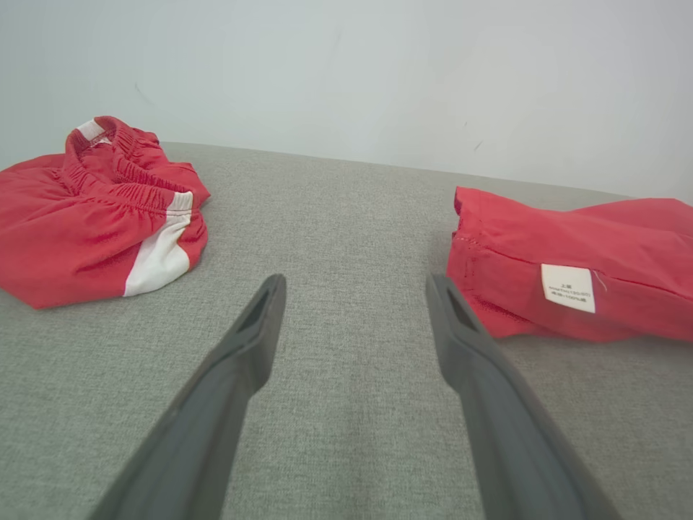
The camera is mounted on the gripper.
**Camera distance of the spot at pixel (x=600, y=150)?
[A] 619 millimetres [B] 2097 millimetres [C] 1139 millimetres**
[A] 619 millimetres

**Who is nearer to the camera, the spot at pixel (x=232, y=70) or the spot at pixel (x=315, y=224)?
[A] the spot at pixel (x=232, y=70) [B] the spot at pixel (x=315, y=224)**
[B] the spot at pixel (x=315, y=224)

**Determine the distance from the spot at pixel (x=315, y=224) to the spot at pixel (x=600, y=150).
[A] 2944 millimetres [B] 612 millimetres [C] 1342 millimetres [D] 6457 millimetres**
[B] 612 millimetres

**Tell me the distance from the viewpoint to the spot at pixel (x=62, y=342).
[A] 380 millimetres [B] 190 millimetres [C] 95 millimetres**
[B] 190 millimetres

**What's the depth to the spot at pixel (x=240, y=51)?
[A] 253 millimetres [B] 548 millimetres**
[B] 548 millimetres

**Please report the distance between the lens and the spot at pixel (x=585, y=76).
[A] 842 millimetres [B] 556 millimetres**
[B] 556 millimetres

**I'd like the distance from the camera to the spot at pixel (x=123, y=49).
[A] 1099 millimetres [B] 546 millimetres**
[B] 546 millimetres

